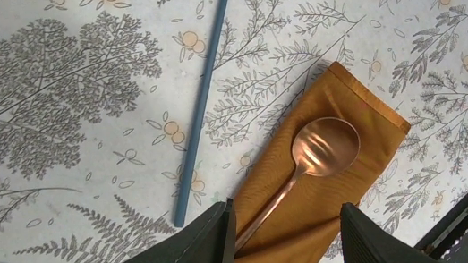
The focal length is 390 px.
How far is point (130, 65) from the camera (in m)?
0.246
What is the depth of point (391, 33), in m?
0.316
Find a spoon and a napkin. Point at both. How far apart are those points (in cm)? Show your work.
Spoon: pixel (327, 140), depth ≈ 28.6 cm
Napkin: pixel (279, 256), depth ≈ 28.8 cm
Gap across the image ≈ 9.3 cm
Depth gap = 28.8 − 28.6 = 0.2 cm
Straight-line distance = √(gap across the image² + depth gap²) = √(9.3² + 0.2²) = 9.3 cm
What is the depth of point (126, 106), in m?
0.250
